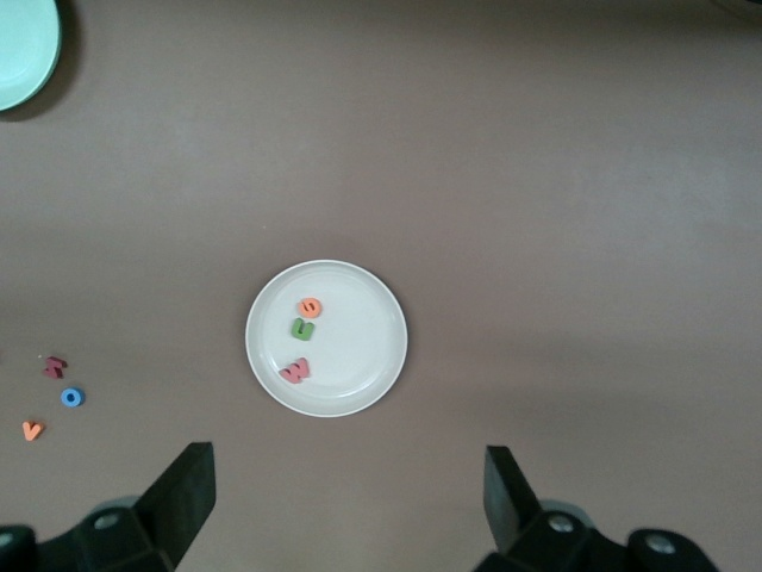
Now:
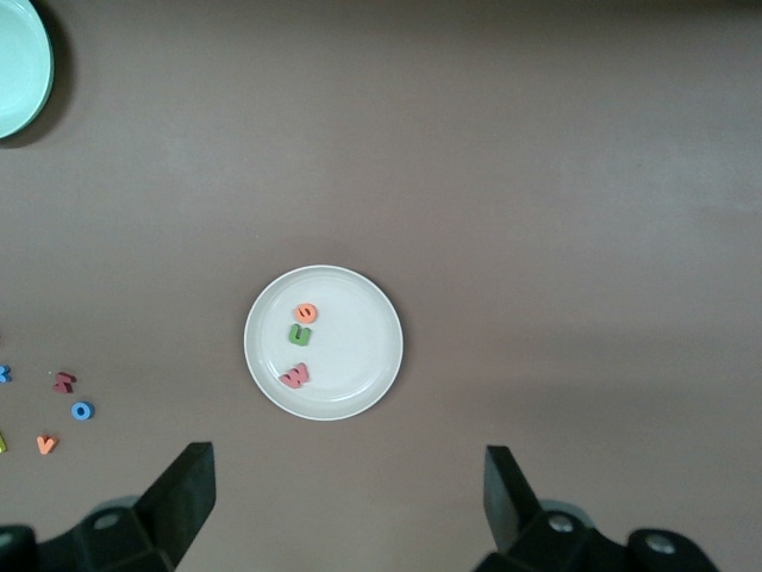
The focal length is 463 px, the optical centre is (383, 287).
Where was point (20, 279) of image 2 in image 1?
[13, 258]
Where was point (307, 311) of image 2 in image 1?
[312, 306]
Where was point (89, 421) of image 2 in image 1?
[79, 408]
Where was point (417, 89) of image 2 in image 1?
[435, 88]
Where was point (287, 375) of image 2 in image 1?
[287, 370]
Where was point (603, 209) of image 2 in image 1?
[611, 218]
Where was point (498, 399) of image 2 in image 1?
[498, 402]
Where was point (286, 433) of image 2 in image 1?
[283, 428]
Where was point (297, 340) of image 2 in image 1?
[299, 334]
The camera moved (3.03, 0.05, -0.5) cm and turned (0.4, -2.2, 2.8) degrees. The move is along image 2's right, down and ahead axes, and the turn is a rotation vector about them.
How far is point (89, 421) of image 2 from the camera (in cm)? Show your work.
Same point in image 1: (79, 408)
Lens distortion: small
Corrected for the turn = (79, 408) rotated by (-0.4, 2.2, -2.8) degrees = (109, 423)
Shift in x = 109 − 89 = 20 px
Pixels from centre = 109 − 383 = -274 px
Depth = (focal length × move right − pixels from centre × move ahead) ÷ shift = (463 × 3.03 − (-274) × (-0.5)) ÷ 20 = (1402.89 − 137) ÷ 20 = 1265.89 ÷ 20 = 63.3 cm
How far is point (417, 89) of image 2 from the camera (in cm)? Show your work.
Same point in image 1: (435, 88)
Lens distortion: small
Corrected for the turn = (435, 88) rotated by (-0.4, 2.2, -2.8) degrees = (443, 88)
Shift in x = 443 − 417 = 26 px
Pixels from centre = 443 − 383 = 60 px
Depth = (focal length × move right − pixels from centre × move ahead) ÷ shift = (463 × 3.03 − 60 × (-0.5)) ÷ 26 = (1402.89 − (-30)) ÷ 26 = 1432.89 ÷ 26 = 55.1 cm
